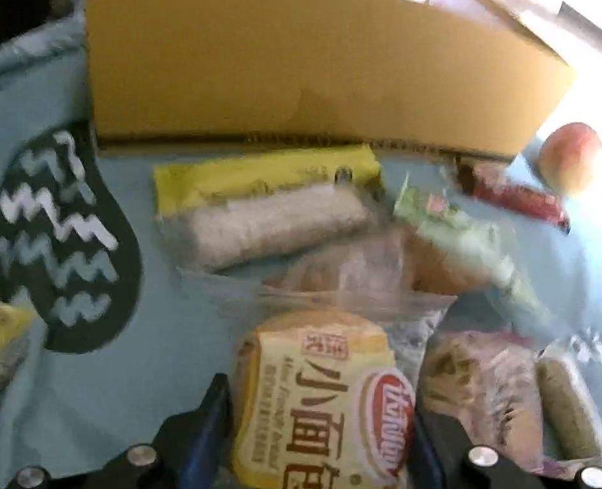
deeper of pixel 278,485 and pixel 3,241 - Pixel 3,241
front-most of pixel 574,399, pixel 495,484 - Pixel 495,484
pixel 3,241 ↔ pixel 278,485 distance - 16.6 cm
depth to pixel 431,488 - 6.9 cm
